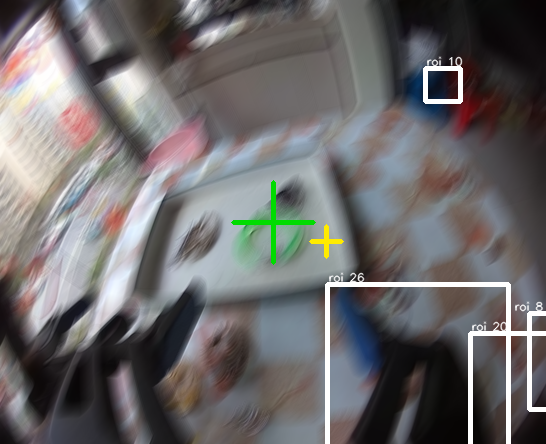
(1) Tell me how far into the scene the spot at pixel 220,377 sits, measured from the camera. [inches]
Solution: About 7.2 inches
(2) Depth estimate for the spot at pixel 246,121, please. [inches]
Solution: About 54.6 inches
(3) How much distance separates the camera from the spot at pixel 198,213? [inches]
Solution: About 13.6 inches
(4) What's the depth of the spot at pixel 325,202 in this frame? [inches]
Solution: About 10.6 inches
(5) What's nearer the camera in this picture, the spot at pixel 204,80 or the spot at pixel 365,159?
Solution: The spot at pixel 365,159
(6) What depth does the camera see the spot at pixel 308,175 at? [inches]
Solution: About 12.2 inches
